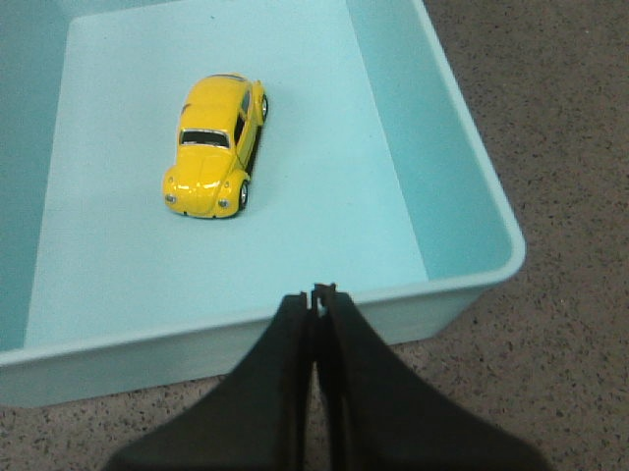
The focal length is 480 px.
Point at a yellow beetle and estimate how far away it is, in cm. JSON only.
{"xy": [214, 147], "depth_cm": 27.9}
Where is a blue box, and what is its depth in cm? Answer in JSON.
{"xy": [462, 285], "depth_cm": 15.6}
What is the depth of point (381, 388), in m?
0.076
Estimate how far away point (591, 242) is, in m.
0.272
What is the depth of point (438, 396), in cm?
7.3
